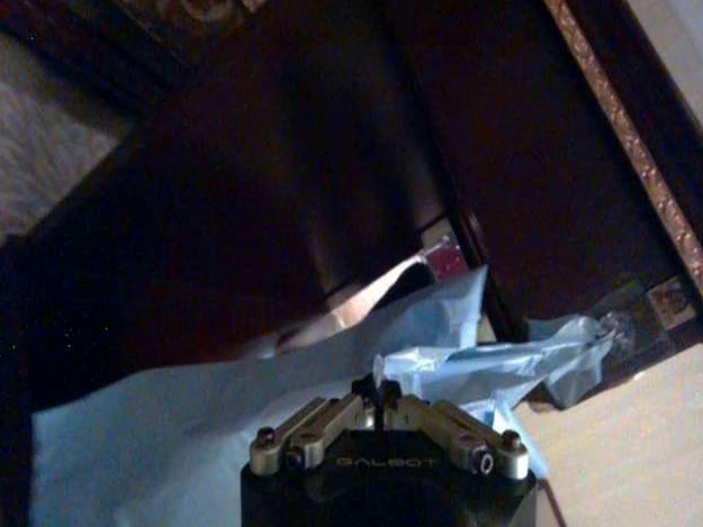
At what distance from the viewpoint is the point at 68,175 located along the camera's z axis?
0.742 metres

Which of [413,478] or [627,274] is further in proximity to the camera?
[627,274]

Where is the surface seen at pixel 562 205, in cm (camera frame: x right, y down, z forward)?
(19.2, -4.0, 32.8)

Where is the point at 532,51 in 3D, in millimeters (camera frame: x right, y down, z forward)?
(172, -152, 346)

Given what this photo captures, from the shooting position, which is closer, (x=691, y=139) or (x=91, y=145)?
(x=691, y=139)

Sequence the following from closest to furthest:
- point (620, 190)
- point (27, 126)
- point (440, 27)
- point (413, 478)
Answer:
point (413, 478), point (620, 190), point (440, 27), point (27, 126)

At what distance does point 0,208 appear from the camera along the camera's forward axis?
1.989ft

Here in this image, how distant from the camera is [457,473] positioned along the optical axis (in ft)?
0.403

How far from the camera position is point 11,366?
19.93 inches

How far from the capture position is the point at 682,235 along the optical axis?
277 mm

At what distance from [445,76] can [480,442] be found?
31.4 cm

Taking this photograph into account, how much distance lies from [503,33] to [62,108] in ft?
2.859

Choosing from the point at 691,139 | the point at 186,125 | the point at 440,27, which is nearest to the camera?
the point at 691,139

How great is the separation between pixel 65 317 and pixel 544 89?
667 mm

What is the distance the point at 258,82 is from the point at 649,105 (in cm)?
39.6

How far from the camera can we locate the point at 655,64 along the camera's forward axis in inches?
11.18

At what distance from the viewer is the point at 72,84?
0.813m

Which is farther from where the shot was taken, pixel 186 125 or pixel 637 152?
pixel 186 125

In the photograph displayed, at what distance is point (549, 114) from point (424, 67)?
125 millimetres

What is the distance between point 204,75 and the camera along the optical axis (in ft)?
1.536

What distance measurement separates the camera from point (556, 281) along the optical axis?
0.322 m

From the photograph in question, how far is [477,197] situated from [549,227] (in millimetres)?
67

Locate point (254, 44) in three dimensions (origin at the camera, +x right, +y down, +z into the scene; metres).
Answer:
(-0.119, -0.201, 0.450)
